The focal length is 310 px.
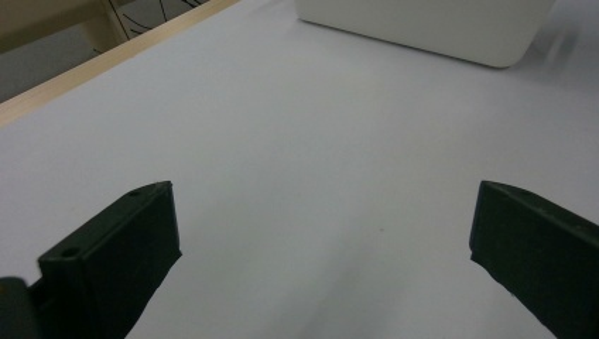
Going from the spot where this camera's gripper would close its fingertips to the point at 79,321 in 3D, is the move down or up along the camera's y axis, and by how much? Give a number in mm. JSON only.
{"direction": "down", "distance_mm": 22}

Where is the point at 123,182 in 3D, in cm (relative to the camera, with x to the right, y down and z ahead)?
(-13.6, 1.0, 23.6)

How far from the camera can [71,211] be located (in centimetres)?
22.0

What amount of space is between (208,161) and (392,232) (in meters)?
0.150

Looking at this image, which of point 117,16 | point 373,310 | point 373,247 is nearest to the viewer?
point 373,310

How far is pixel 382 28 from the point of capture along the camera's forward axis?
0.342 metres

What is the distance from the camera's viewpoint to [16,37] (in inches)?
60.50

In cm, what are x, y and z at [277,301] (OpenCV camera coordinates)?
(-1.2, 7.4, 17.3)

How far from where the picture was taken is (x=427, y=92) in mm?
291

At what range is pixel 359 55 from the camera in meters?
0.342

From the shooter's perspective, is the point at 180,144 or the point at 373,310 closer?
the point at 373,310

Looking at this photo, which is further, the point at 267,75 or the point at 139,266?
the point at 267,75

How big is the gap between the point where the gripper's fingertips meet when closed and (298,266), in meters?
0.089

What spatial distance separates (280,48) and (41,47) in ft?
6.962

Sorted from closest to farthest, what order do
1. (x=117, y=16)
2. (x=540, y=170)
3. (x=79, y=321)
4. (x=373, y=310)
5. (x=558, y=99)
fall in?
(x=79, y=321), (x=373, y=310), (x=540, y=170), (x=558, y=99), (x=117, y=16)

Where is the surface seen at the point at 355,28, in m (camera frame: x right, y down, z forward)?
(0.066, -0.168, 0.363)

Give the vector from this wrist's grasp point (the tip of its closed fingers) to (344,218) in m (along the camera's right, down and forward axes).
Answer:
(0.020, 0.025, 0.093)

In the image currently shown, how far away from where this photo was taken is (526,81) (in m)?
0.293

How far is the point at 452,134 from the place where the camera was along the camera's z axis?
25.2 cm

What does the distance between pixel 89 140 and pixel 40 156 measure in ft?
0.127

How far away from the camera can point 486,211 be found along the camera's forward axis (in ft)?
0.280

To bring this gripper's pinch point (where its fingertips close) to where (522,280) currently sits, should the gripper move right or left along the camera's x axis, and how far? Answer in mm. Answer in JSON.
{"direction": "right", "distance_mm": 46}

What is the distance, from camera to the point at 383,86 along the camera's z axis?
0.988 feet

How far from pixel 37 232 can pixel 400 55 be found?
0.360 m

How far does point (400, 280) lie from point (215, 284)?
0.355ft

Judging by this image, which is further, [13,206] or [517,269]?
[13,206]

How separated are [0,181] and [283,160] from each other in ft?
0.733
